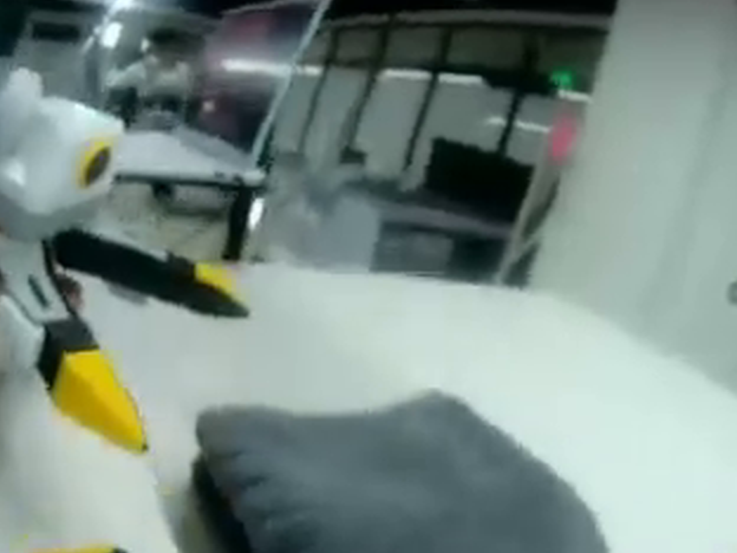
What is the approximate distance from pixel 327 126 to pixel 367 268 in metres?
3.482

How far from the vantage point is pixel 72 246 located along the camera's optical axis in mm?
280

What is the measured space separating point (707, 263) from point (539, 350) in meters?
2.032

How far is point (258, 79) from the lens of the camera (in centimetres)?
63.6

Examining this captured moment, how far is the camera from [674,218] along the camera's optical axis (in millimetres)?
2266

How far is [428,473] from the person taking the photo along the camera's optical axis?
252mm

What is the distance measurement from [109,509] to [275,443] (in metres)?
0.105

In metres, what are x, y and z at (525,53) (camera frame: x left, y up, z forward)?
(-1.228, 1.832, 3.627)

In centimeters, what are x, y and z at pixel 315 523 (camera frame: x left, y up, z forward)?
(2.4, -10.7, 20.0)

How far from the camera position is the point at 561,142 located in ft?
9.157

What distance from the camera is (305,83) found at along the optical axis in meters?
5.834

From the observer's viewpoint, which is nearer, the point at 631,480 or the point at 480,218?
the point at 631,480

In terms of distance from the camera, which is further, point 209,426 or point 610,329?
point 610,329

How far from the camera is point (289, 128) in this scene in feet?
19.698

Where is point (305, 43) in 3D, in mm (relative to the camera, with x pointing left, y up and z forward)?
(79, 288, 568)

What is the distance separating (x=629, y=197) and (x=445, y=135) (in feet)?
6.771

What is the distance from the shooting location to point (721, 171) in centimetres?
206.9

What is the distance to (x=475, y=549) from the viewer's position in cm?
21.7

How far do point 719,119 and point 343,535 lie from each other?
2.795m

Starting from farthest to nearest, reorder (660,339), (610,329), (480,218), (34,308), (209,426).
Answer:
(480,218)
(660,339)
(610,329)
(209,426)
(34,308)

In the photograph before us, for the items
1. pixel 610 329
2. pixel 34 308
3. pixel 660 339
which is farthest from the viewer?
pixel 660 339

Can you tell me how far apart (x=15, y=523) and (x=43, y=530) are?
1.7cm

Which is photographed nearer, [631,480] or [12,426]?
[12,426]
